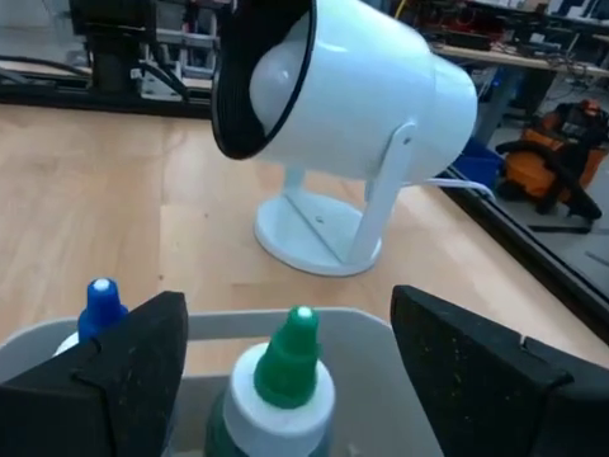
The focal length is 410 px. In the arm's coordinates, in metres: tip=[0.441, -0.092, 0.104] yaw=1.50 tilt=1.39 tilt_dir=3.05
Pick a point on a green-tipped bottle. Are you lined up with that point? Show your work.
Green-tipped bottle: pixel (284, 373)
Spot straight below the gripper: below the image
Offset right in the image ≈ -0.003 m
Offset up in the image ≈ -0.021 m, ignoring height (the point only appears above the landing spot because of the viewpoint)
Image right, in the arm's axes = (cos(yaw), sin(yaw)) = (cos(1.50), sin(1.50)) = (0.071, 0.997)
Image up, in the arm's axes = (-sin(yaw), cos(yaw)) = (-0.997, 0.071)
Move = offset right × image right + offset up × image up = -0.003 × (0.071, 0.997) + (-0.021) × (-0.997, 0.071) = (0.021, -0.004) m
Target = tip + move = (0.441, -0.092) + (0.021, -0.004) = (0.462, -0.096) m
Length of the move = √(0.021² + (-0.004)²) = 0.021 m
Lined up (within 0.02 m)? 0.021 ≥ 0.02, so no
